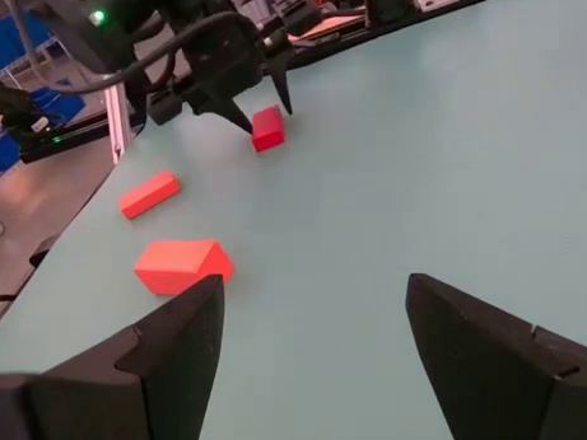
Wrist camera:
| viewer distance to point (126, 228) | 37.6 centimetres. |
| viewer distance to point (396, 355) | 19.7 centimetres. |
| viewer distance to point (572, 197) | 22.8 centimetres. |
